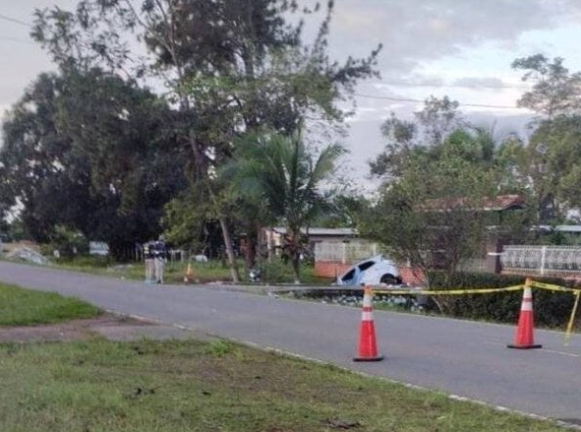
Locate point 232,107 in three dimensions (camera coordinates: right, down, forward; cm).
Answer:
(-52, -97, 831)

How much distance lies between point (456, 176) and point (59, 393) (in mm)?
3733

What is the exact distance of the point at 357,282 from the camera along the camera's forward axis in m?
9.79

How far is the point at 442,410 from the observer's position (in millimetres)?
7457

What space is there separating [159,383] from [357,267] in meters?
2.29

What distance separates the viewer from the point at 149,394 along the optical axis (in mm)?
7973

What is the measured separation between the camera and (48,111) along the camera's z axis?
32.7ft

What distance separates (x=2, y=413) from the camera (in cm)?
727

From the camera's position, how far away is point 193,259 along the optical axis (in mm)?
10740

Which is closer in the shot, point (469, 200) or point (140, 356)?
point (469, 200)

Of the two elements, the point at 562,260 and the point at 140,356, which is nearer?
the point at 562,260

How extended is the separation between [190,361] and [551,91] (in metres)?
6.18

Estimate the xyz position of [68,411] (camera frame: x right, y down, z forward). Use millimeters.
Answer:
(-1702, 1499, 7142)

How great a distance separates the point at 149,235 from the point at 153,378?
59.0 inches

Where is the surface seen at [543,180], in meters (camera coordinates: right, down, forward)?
(1.68, -0.24, 6.18)

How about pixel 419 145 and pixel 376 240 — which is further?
pixel 376 240

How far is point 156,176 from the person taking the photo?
8.58 metres

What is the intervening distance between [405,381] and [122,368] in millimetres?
2924

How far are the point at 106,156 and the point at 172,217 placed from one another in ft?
2.80

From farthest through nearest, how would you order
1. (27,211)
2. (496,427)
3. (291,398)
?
(27,211) > (291,398) > (496,427)

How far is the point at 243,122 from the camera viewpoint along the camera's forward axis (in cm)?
836

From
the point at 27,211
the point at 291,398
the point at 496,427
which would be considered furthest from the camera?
the point at 27,211

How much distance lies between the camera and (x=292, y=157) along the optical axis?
301 inches
